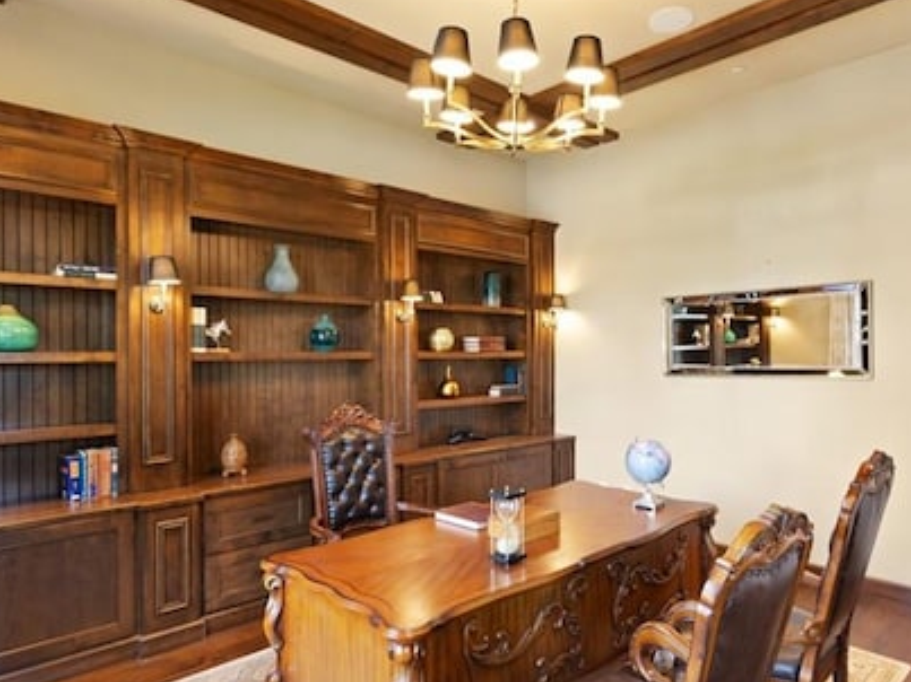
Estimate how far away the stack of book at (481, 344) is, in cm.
549.6
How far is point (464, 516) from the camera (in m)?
2.648
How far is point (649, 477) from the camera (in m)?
2.812
